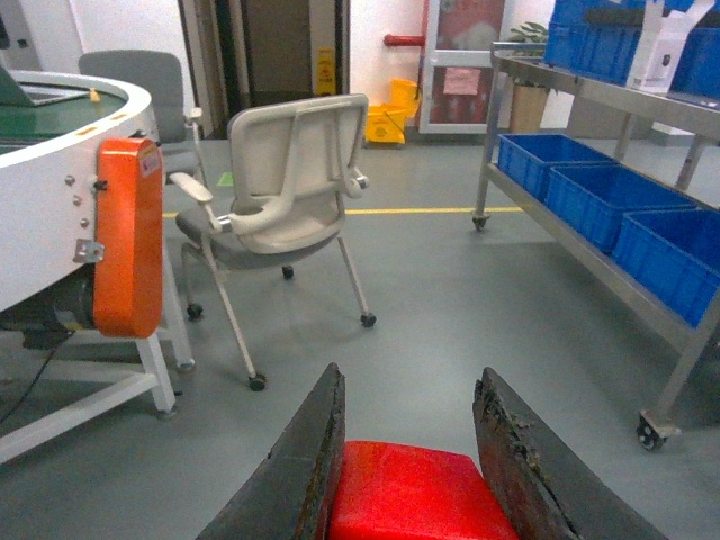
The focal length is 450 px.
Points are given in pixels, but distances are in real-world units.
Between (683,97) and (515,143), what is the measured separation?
937 mm

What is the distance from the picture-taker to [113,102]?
1416 mm

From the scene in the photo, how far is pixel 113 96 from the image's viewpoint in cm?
150.7

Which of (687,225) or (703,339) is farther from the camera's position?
(687,225)

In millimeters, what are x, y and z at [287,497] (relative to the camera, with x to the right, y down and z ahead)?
(-11, 30, 64)

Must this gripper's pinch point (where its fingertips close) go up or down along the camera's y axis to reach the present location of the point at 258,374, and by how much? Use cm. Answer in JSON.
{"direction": "down", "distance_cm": 27.5}

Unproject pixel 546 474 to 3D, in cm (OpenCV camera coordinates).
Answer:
(2.8, 3.0, 6.9)

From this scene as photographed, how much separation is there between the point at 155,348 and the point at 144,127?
1.960 ft

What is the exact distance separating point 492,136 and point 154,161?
5.749 ft

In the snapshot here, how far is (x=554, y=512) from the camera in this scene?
0.07 meters

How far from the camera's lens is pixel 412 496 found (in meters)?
0.08

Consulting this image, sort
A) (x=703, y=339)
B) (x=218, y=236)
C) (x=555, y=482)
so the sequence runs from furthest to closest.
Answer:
1. (x=218, y=236)
2. (x=703, y=339)
3. (x=555, y=482)

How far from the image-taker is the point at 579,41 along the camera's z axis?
1.73 m

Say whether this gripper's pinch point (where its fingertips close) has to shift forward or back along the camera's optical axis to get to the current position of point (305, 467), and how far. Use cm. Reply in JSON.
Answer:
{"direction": "back", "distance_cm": 3.3}

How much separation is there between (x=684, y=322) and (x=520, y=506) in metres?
1.37

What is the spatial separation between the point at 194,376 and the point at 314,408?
62.00 inches

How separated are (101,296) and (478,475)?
1.02 meters

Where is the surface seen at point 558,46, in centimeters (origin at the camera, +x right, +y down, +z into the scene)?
(82.1, -100.6, 190.9)

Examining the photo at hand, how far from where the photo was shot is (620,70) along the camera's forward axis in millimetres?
1511

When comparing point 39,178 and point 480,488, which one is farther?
point 39,178

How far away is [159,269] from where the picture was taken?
3.537 ft

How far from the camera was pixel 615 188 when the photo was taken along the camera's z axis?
1.87 meters

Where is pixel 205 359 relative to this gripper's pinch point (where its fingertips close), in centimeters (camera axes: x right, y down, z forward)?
(-57.2, 24.8, 148.8)

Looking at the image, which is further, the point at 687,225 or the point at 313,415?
the point at 687,225

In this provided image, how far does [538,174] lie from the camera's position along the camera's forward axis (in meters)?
1.88

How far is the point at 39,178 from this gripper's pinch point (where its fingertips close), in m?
0.96

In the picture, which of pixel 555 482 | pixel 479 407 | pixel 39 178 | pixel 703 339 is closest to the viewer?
pixel 555 482
